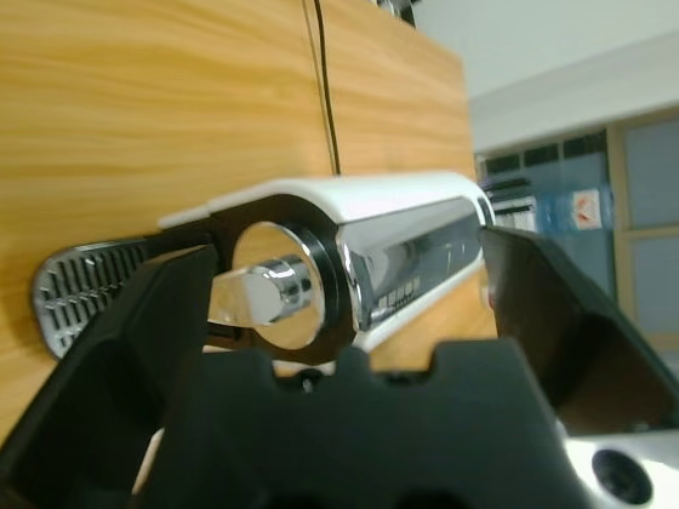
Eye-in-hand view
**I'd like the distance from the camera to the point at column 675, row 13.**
Maybe 1708 mm.

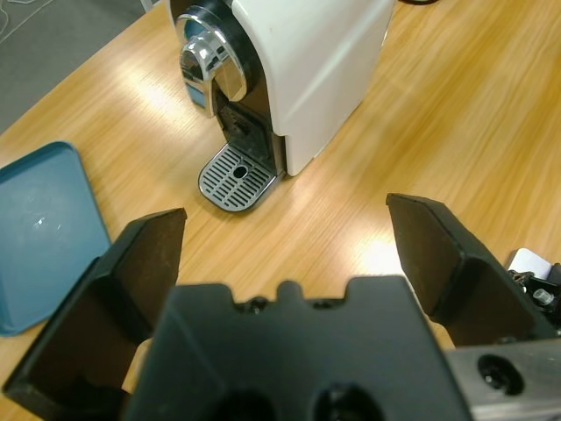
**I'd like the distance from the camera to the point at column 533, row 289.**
Maybe 270 mm.

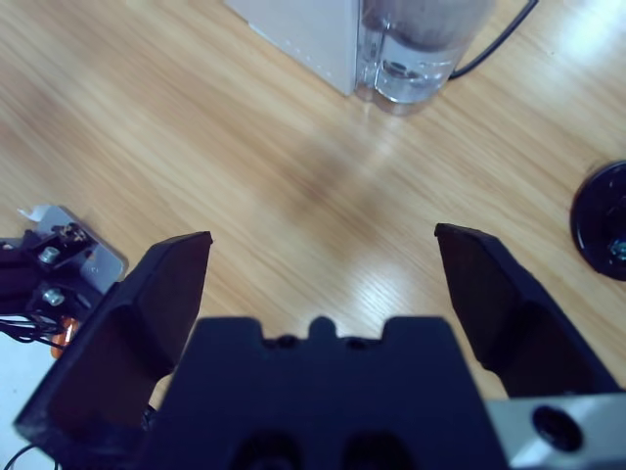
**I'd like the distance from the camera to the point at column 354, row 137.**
Maybe 285 mm.

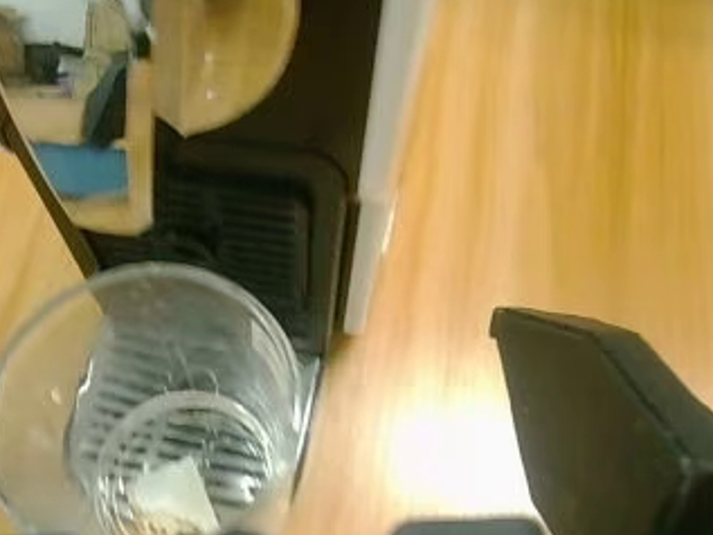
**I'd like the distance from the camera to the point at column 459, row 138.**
Maybe 334 mm.

